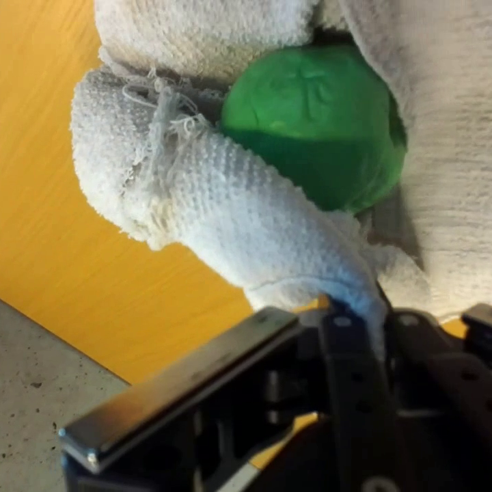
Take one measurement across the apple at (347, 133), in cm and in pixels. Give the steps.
True span ≈ 7.8 cm
Opposite edges: (254, 62), (400, 174)
Span in pixels = √((400 − 254)² + (174 − 62)²) = 184 px
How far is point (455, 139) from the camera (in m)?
0.233
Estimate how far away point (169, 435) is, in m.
0.089
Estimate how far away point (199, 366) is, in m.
0.107
